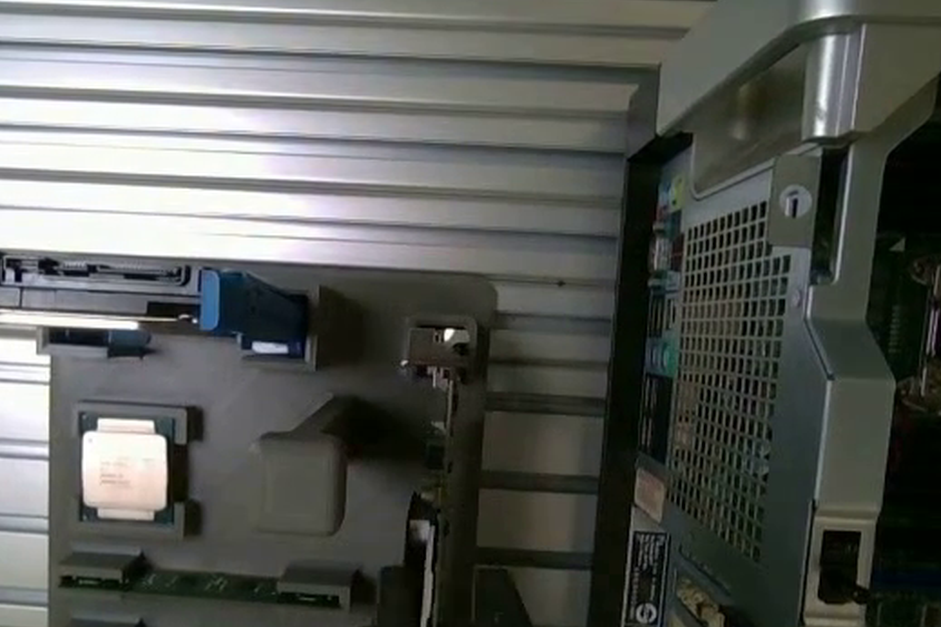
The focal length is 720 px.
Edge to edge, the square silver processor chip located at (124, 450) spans 4.2 cm.
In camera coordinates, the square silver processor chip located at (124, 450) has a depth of 34.2 cm.
